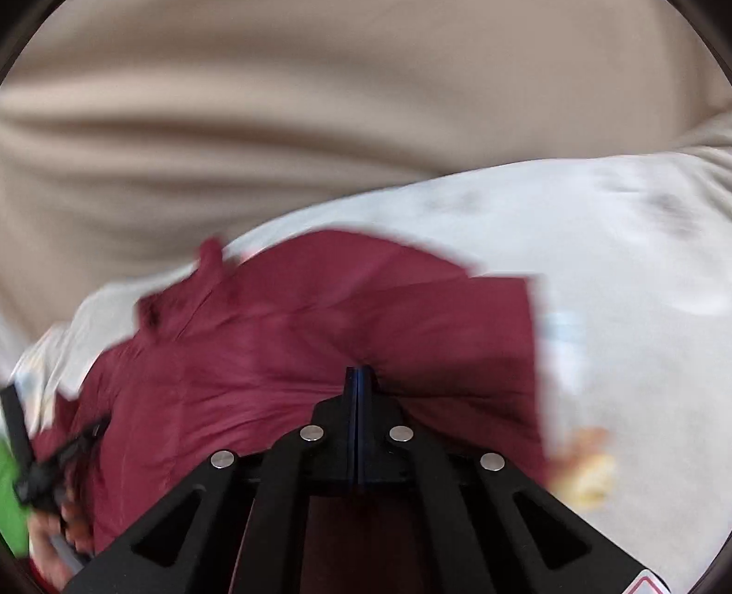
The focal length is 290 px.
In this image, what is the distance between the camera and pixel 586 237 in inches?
6.38

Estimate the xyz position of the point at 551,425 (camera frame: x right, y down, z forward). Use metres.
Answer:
(0.090, 0.061, 0.108)

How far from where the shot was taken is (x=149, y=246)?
31.5 centimetres

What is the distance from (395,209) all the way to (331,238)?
8.3 centimetres

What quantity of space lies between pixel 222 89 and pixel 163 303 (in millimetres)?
227

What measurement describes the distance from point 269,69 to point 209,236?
216 millimetres

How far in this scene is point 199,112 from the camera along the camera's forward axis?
193 mm

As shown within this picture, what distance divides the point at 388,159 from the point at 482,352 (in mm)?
223

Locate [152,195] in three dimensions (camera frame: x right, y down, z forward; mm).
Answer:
(-248, -122, 253)

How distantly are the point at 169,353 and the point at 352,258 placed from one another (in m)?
0.171

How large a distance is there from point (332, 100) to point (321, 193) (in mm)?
108

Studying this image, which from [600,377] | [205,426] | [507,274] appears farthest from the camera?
[507,274]

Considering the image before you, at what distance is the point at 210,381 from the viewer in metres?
0.162

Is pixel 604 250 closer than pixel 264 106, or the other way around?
pixel 604 250

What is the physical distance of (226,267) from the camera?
0.754 feet

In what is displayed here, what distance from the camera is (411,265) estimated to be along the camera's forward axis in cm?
16.1

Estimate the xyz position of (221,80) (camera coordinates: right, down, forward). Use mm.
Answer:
(-127, -194, 176)

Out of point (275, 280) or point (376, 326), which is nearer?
point (376, 326)

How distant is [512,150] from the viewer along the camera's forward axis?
251 millimetres

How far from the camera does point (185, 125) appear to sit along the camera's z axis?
0.200 m

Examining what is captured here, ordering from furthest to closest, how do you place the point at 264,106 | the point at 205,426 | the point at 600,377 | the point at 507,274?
the point at 264,106 → the point at 507,274 → the point at 205,426 → the point at 600,377

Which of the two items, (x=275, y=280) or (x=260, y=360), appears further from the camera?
(x=275, y=280)

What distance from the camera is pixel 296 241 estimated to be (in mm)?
204
